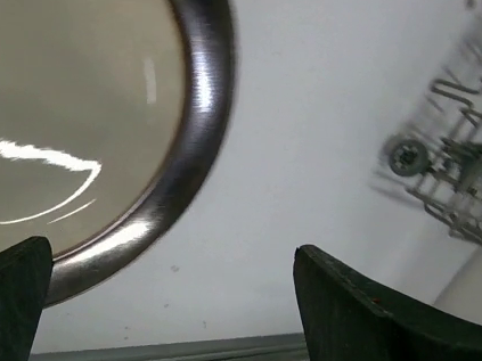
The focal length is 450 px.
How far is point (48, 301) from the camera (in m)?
0.26
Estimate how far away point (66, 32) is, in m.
0.20
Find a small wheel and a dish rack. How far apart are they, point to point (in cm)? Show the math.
Small wheel: at (409, 160), depth ≈ 41.0 cm
Dish rack: at (480, 174), depth ≈ 37.1 cm
Offset in the image plane ≈ 4.3 cm
Depth offset = 41.0 - 37.1 = 3.9 cm
Straight-line distance = √(offset in the image plane² + depth offset²) = √(4.3² + 3.9²) = 5.8 cm
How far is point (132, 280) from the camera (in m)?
0.33
